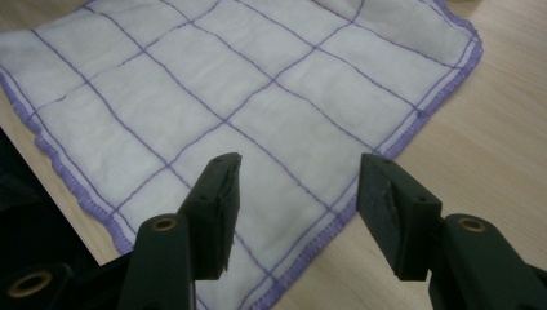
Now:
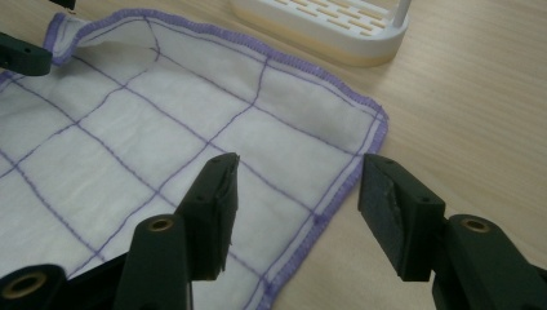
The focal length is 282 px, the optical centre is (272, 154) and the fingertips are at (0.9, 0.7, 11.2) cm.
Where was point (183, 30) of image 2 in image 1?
out of view
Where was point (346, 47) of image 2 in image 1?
out of view
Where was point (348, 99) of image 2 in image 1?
[448, 20]
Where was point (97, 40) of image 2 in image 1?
out of view
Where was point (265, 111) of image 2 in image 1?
[364, 28]
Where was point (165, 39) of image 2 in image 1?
out of view
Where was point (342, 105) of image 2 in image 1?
[443, 23]
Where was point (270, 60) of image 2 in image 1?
out of view
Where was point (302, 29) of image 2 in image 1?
out of view
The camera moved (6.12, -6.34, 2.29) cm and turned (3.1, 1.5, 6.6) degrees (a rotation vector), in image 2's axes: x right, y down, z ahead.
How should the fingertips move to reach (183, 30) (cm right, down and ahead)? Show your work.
Match in image 1: out of view, so can't triangulate
Depth ≈ 23.7 cm
Right of the camera ≈ -7.6 cm
Down from the camera ≈ -10.6 cm
Offset = (right, down, depth) − fingertips = (-7.6, -10.6, 23.7) − (0.9, 0.7, 11.2) = (-8.5, -11.3, 12.5) cm
Between the fingers? no
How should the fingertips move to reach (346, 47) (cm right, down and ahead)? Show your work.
Match in image 1: out of view, so can't triangulate
Depth ≈ 21.3 cm
Right of the camera = (x − centre x) × depth / focal length = (346 − 272) × 21.3 / 282 = 5.6 cm
Down from the camera = (y − centre y) × depth / focal length = (47 − 154) × 21.3 / 282 = -8.1 cm
Offset = (right, down, depth) − fingertips = (5.6, -8.1, 21.3) − (0.9, 0.7, 11.2) = (4.7, -8.8, 10.1) cm
Between the fingers? no
